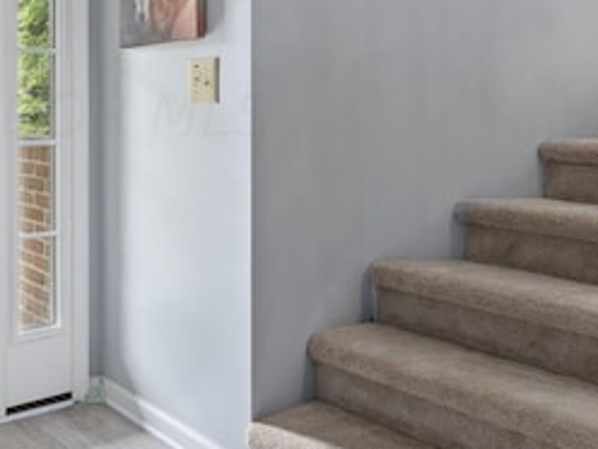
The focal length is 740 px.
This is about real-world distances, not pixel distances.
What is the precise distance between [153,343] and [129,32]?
1.01 metres

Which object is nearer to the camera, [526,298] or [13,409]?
[526,298]

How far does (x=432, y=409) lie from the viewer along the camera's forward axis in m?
1.98

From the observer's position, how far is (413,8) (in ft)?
7.54

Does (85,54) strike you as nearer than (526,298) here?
No

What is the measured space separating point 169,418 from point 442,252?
38.6 inches

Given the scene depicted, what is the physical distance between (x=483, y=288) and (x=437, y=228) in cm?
39

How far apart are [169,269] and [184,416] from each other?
439 millimetres

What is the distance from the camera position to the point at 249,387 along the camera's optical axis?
211 centimetres

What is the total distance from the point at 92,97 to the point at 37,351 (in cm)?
89

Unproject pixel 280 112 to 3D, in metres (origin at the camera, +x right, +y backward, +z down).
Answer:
(-0.05, -2.05, -0.31)

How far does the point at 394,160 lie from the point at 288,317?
566mm

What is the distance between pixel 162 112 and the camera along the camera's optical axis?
228cm

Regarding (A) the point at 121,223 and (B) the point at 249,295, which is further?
(A) the point at 121,223

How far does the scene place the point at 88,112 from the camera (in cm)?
247

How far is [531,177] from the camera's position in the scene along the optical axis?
261 centimetres

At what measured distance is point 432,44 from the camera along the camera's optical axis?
2.35m

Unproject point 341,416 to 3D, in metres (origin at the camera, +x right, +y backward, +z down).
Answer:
(0.09, -2.14, 0.50)

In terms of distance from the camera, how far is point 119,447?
232cm

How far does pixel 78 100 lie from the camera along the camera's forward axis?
2424 millimetres

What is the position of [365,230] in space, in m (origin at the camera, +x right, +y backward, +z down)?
(0.18, -2.30, 0.01)
